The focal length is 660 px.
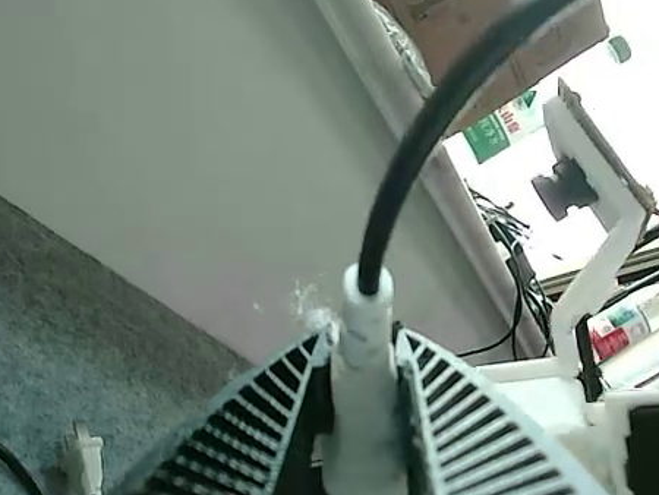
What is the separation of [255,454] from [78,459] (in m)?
0.313

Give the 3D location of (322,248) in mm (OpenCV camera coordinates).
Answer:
(-6, 1, 590)

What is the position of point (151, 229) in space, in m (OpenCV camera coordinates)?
(-0.134, -0.014, 0.515)

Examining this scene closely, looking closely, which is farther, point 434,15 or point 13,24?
point 434,15

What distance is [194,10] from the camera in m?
0.405

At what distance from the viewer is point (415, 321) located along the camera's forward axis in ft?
2.302

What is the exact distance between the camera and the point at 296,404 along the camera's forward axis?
4.23 inches

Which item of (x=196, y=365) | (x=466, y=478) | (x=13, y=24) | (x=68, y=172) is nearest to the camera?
(x=466, y=478)

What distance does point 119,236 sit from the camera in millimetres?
510

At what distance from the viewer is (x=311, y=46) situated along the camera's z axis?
1.448ft

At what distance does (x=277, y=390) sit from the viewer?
0.112 metres

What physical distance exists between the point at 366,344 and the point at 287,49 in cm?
35.6

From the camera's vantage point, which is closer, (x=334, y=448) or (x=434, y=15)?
(x=334, y=448)

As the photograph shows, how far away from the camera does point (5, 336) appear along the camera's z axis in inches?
15.67

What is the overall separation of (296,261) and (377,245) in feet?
1.597

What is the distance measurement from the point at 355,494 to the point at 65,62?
0.359 m

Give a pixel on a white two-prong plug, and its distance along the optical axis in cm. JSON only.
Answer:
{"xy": [360, 410], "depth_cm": 12.0}

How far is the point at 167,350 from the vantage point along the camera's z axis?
1.836 ft
